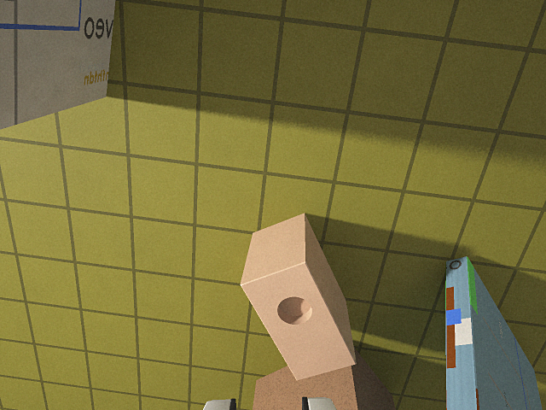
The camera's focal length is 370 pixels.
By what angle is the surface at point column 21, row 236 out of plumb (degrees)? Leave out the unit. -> 90
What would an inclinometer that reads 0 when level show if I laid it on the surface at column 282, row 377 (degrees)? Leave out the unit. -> 90
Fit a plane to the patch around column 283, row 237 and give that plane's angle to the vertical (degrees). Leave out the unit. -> 0
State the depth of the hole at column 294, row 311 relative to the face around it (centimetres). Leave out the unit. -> 0.6
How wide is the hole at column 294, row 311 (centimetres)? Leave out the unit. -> 1.7
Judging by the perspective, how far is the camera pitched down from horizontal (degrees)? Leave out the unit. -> 66
